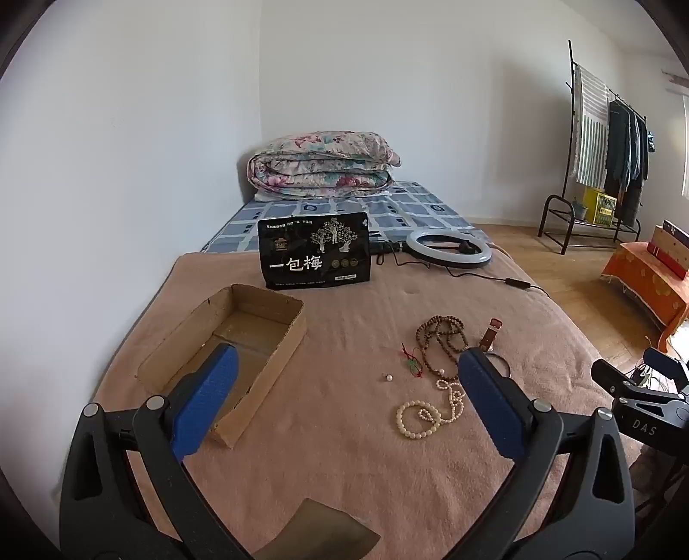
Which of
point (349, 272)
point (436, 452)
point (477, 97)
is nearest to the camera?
point (436, 452)

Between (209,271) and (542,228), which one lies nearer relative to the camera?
(209,271)

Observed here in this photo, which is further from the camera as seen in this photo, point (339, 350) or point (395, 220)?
point (395, 220)

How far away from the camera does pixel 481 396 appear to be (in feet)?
0.277

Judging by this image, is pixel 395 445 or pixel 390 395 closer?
pixel 395 445

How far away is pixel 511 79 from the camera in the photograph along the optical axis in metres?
1.320

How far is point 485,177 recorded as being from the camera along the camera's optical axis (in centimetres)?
172.5

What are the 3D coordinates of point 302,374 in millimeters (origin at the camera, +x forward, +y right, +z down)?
(380, -66, 156)

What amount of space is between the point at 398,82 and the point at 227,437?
1892 millimetres

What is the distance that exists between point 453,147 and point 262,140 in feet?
4.281

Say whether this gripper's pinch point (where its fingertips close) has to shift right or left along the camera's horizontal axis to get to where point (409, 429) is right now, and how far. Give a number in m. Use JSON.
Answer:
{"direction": "right", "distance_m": 0.082}

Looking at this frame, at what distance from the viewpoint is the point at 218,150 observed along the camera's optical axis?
2.998 feet

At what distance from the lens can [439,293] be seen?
21.98 inches

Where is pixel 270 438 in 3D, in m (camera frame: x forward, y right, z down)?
(0.282, -0.097, 0.214)

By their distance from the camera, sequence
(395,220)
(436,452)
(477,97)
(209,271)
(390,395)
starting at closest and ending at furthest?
(436,452) < (390,395) < (209,271) < (395,220) < (477,97)

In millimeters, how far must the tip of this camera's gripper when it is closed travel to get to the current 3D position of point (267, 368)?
231

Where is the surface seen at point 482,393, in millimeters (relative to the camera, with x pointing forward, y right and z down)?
(84, 52, 46)

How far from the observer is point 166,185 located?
1.910 ft

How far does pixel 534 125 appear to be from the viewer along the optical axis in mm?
1492

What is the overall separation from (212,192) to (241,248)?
0.920ft

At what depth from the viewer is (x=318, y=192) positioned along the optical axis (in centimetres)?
125.3

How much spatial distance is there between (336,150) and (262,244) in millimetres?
801

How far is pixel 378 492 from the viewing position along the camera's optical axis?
0.714 feet

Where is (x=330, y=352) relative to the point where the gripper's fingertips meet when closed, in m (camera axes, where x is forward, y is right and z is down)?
(0.290, -0.026, 0.097)

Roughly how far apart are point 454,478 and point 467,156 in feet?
6.368

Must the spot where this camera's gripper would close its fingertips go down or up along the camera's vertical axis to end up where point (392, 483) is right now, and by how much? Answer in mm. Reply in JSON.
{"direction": "down", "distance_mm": 205}

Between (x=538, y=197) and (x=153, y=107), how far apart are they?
8.403 ft
